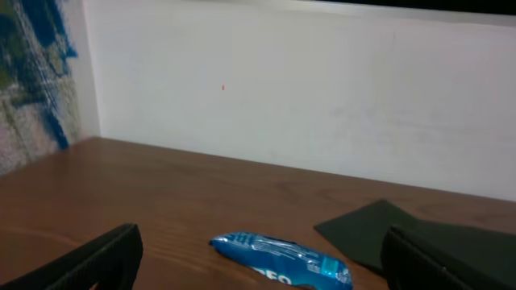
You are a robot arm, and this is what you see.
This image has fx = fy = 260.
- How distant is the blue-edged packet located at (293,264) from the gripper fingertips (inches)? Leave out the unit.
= 9.9
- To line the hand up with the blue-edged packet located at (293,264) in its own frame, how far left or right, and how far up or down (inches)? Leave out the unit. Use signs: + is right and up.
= 1.6, -7.7
